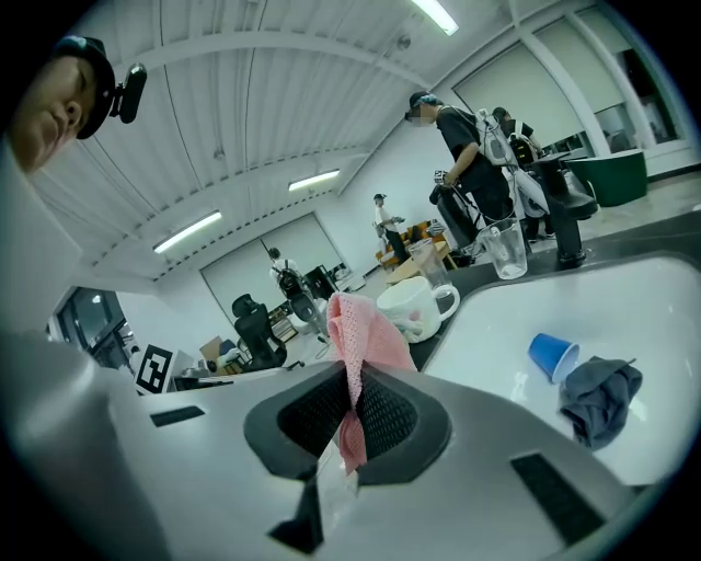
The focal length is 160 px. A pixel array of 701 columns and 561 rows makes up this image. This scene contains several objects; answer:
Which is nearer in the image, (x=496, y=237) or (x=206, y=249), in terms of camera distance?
(x=496, y=237)

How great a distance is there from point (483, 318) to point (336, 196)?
543.7cm

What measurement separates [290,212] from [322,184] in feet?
3.758

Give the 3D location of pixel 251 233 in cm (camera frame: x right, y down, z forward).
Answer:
(-252.2, -108.5, 371.4)

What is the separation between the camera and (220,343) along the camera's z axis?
3.062m

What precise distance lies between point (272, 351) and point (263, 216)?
345.4 cm

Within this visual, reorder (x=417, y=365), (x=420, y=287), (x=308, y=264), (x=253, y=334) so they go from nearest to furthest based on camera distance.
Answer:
(x=417, y=365)
(x=420, y=287)
(x=253, y=334)
(x=308, y=264)

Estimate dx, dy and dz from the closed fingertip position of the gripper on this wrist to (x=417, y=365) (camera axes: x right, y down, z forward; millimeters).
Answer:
(112, 87, 127)

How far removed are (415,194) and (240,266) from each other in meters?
4.489

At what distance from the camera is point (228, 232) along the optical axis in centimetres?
331.7

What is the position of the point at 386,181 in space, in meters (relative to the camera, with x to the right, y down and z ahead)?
(0.850, -2.365, 3.704)

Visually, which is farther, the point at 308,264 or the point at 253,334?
the point at 308,264

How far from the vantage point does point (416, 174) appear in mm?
3100

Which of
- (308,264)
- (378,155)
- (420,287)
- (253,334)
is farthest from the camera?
(308,264)

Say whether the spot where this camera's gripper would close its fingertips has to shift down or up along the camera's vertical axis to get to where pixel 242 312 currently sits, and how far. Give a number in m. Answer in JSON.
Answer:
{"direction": "down", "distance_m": 0.318}

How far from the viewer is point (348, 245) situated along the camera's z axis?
194.95 inches

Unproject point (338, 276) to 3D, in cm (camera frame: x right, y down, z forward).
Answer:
(-35.8, -1.1, 464.0)

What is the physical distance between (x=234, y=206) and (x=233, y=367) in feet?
11.049

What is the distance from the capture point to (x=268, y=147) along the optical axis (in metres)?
1.880

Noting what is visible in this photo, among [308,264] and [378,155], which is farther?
[308,264]

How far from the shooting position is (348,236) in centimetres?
498.9

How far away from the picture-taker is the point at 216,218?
2069 millimetres

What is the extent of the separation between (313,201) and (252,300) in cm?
383.1

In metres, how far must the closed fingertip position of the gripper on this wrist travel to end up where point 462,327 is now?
0.257

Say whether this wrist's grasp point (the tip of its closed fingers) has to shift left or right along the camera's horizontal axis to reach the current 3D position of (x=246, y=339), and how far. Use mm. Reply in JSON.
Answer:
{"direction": "left", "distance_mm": 1069}

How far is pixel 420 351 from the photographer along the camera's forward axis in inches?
10.12

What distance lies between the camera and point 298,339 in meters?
3.255
